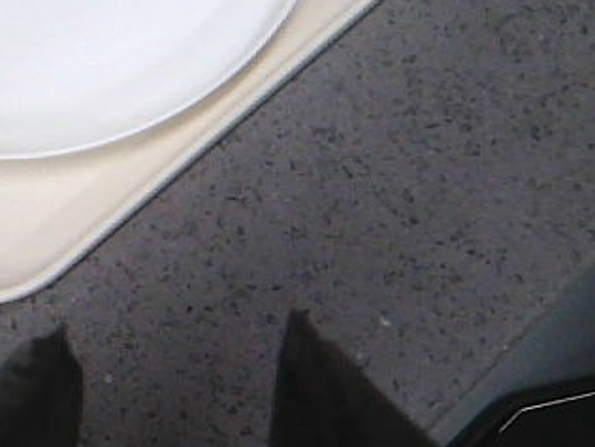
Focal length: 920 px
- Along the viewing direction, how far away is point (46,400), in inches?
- 4.1 in, roughly.
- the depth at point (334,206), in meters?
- About 0.265 m from the camera.
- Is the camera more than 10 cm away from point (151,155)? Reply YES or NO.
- YES.
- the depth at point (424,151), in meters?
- Maybe 0.272 m.
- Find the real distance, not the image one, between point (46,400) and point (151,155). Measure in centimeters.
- 16.7 cm or so.
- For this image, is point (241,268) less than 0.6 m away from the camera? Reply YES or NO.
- YES.
